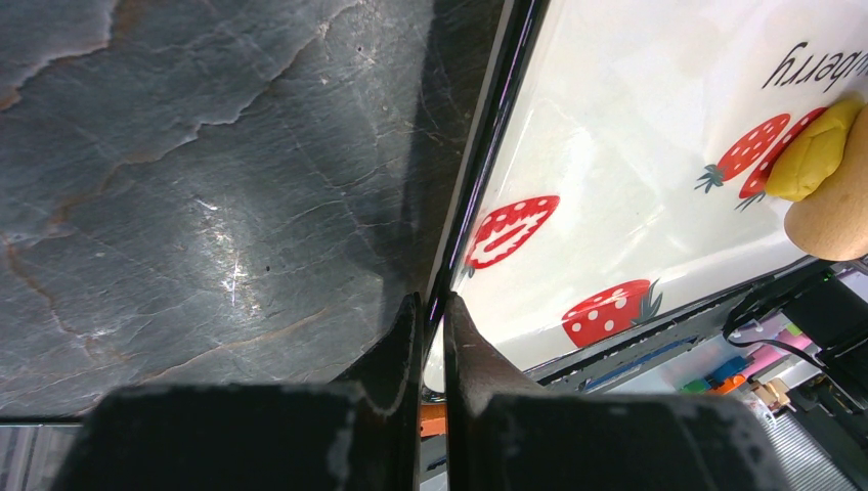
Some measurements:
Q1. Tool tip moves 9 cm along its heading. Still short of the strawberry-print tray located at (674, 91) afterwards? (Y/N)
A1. N

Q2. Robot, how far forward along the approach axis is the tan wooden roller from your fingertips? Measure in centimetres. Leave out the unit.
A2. 5.9

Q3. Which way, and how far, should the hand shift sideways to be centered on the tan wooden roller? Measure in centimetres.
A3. 18.3 right

